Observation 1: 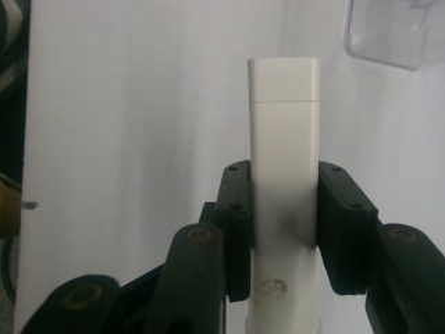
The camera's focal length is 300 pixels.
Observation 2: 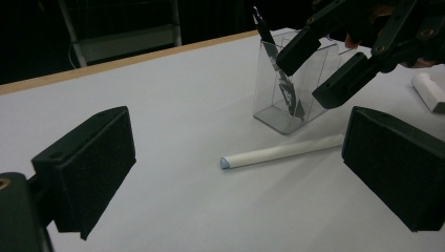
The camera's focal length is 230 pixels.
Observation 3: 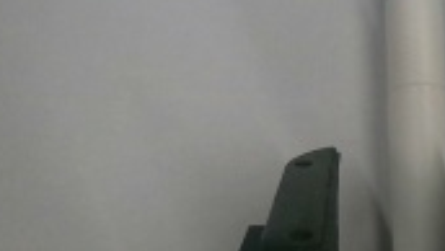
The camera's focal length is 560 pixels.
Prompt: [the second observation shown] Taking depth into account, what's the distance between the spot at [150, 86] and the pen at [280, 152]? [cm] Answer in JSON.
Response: {"value_cm": 24.9}

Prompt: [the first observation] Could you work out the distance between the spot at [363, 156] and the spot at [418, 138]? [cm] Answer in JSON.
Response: {"value_cm": 4.5}

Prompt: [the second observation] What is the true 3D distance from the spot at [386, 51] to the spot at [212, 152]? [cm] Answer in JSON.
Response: {"value_cm": 17.6}

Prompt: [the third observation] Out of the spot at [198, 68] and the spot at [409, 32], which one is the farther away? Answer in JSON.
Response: {"value": "spot at [198, 68]"}

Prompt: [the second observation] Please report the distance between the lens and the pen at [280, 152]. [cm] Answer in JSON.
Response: {"value_cm": 24.0}

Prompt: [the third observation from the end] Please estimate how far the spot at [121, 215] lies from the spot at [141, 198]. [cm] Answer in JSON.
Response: {"value_cm": 1.3}

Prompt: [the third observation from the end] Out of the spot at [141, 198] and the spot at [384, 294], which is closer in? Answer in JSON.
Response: {"value": "spot at [384, 294]"}

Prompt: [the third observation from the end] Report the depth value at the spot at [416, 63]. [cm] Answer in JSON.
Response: {"value_cm": 18.8}

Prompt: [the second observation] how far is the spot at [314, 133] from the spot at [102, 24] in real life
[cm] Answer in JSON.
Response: {"value_cm": 189.1}

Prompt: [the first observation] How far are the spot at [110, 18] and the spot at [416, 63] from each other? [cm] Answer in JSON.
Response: {"value_cm": 18.6}

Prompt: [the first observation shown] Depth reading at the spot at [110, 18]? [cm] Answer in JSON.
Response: {"value_cm": 15.4}

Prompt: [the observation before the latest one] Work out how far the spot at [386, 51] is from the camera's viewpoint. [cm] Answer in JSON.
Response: {"value_cm": 14.0}

